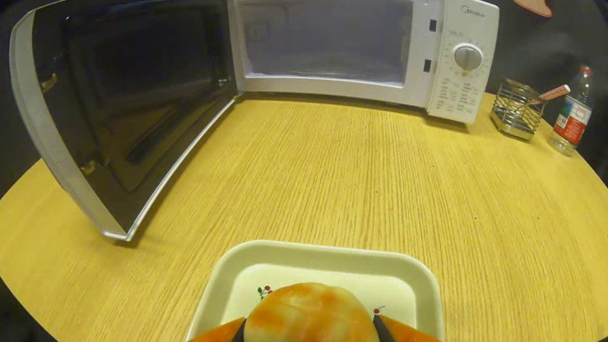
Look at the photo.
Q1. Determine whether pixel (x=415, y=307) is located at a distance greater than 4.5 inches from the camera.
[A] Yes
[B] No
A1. A

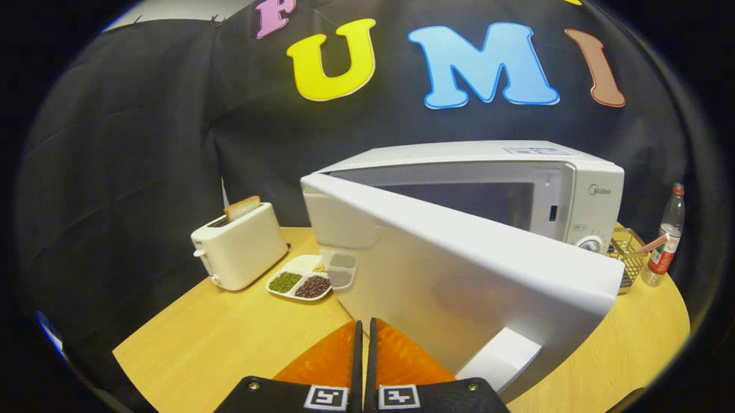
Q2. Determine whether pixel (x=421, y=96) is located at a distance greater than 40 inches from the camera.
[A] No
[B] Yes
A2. A

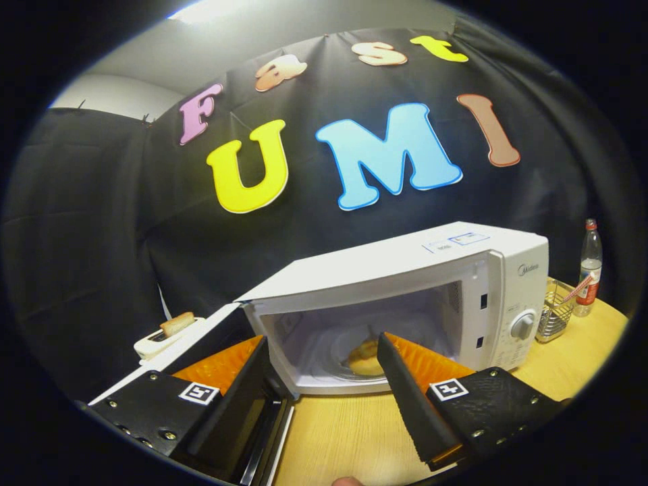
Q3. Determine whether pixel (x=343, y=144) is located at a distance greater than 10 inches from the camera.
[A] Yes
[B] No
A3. A

